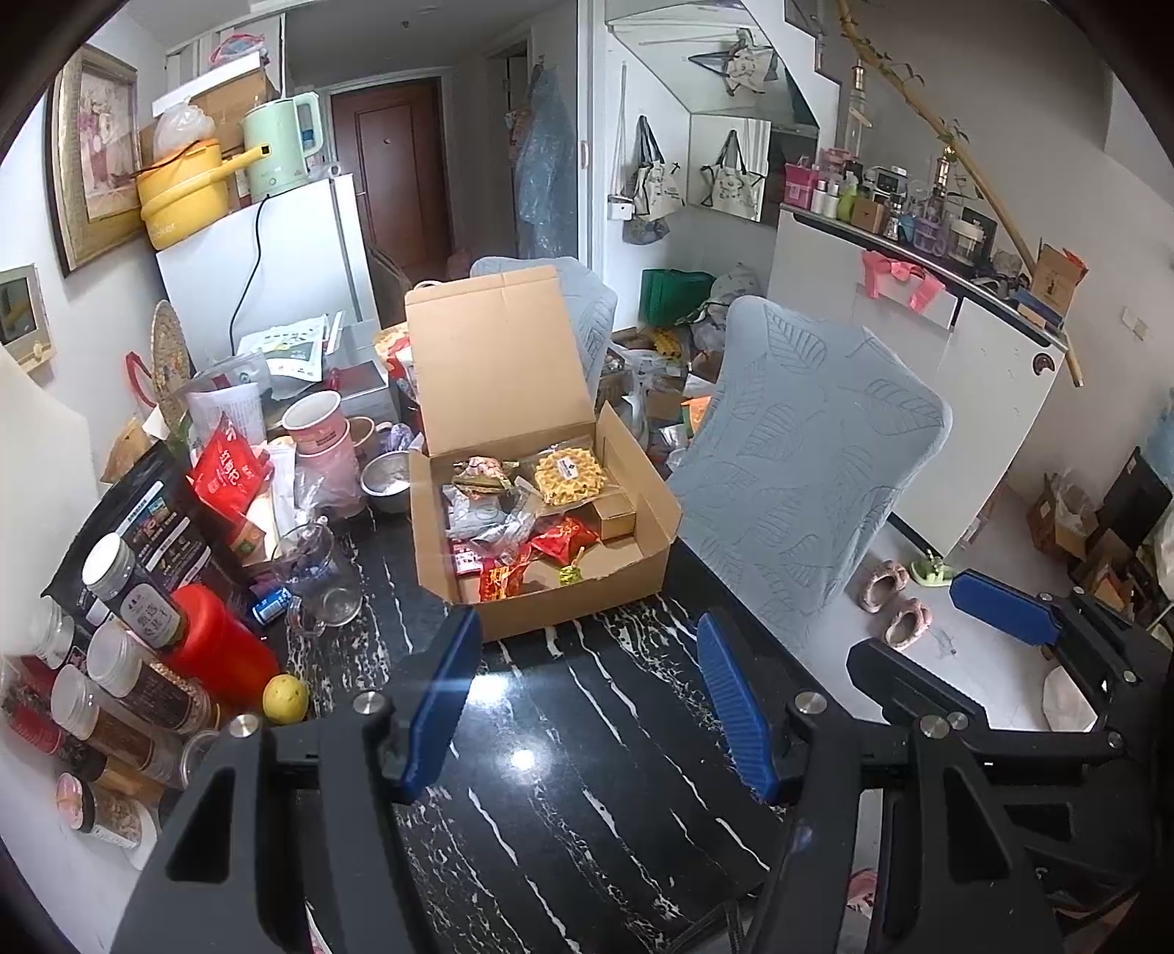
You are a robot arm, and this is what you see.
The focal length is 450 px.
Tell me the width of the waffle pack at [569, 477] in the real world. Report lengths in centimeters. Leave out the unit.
8.5
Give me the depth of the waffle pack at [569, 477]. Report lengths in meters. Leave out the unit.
0.558
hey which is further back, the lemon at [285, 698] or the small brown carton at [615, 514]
small brown carton
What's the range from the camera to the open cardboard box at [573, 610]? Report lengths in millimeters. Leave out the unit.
474
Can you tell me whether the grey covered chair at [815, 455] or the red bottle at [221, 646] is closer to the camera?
red bottle
